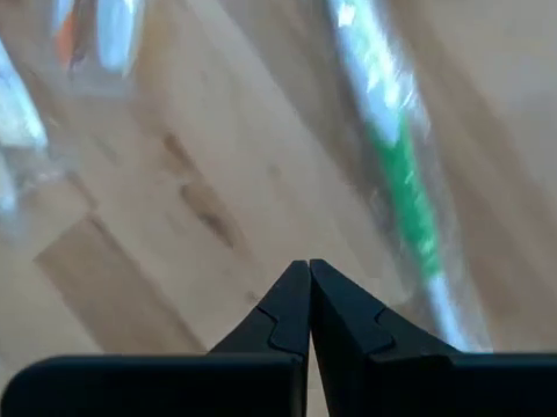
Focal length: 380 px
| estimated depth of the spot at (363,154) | 13.4 cm. |
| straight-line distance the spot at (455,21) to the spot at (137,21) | 10.9 cm. |
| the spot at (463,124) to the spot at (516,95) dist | 1.9 cm. |
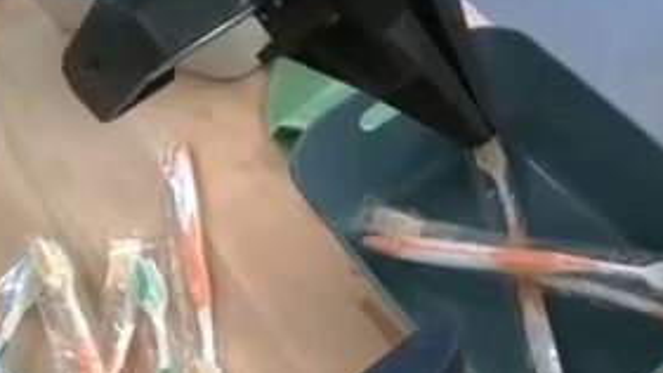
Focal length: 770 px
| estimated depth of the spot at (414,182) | 43.6 cm. |
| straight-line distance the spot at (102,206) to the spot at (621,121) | 31.1 cm. |
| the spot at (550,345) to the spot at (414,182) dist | 12.6 cm. |
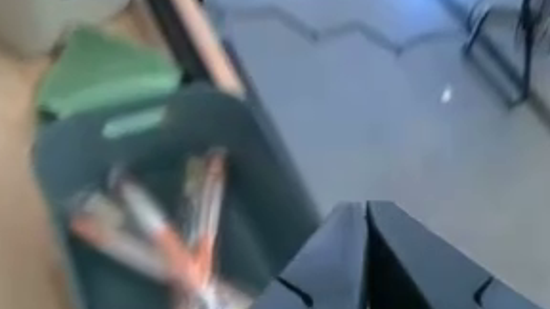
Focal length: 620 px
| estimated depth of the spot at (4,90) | 48.6 cm. |
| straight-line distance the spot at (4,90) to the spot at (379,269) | 46.3 cm. |
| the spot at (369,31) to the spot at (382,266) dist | 189.2 cm. |
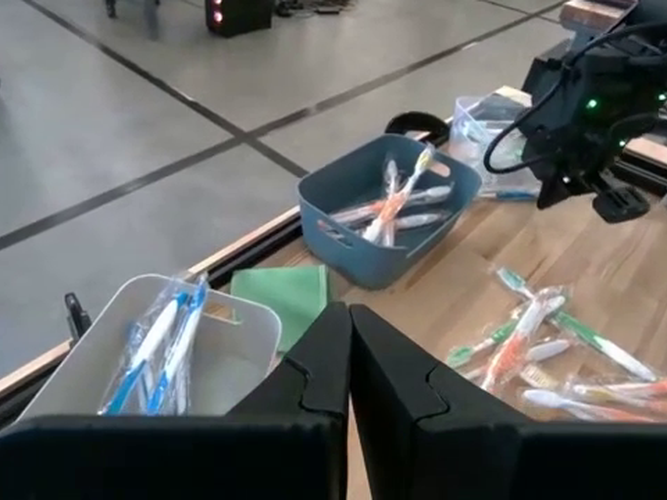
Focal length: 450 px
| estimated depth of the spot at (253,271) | 47.6 cm. |
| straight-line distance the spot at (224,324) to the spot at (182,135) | 211.9 cm. |
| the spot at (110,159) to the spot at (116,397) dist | 202.8 cm. |
